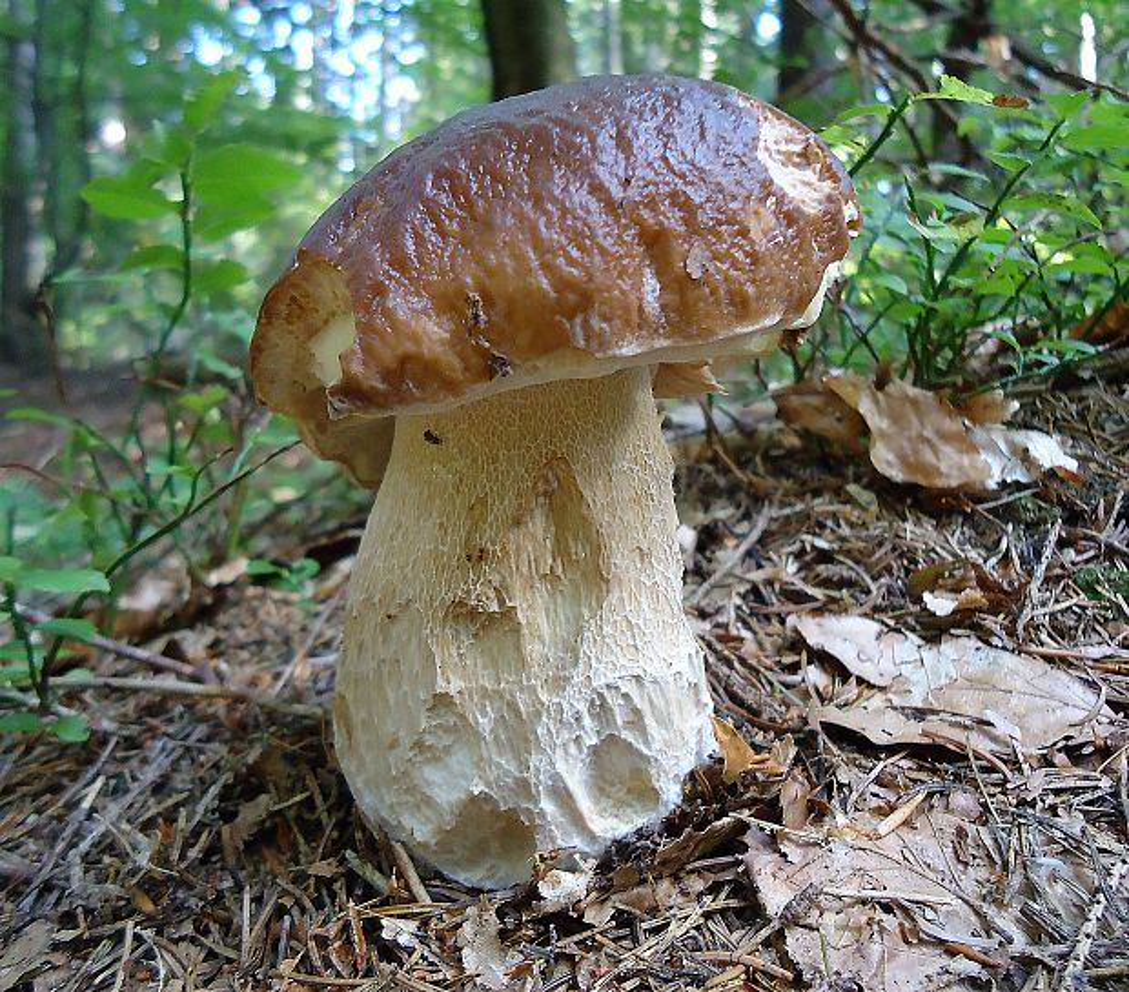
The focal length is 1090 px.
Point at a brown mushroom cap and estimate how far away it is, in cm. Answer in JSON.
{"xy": [552, 252], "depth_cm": 18.8}
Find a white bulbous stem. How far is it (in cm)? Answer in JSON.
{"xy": [521, 630], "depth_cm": 22.4}
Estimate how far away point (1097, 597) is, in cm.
27.3
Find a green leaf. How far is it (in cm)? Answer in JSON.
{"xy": [241, 172], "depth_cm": 26.6}
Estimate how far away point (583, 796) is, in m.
0.229
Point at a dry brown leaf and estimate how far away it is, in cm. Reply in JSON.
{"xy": [951, 690], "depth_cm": 25.3}
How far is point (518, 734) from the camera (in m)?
0.224
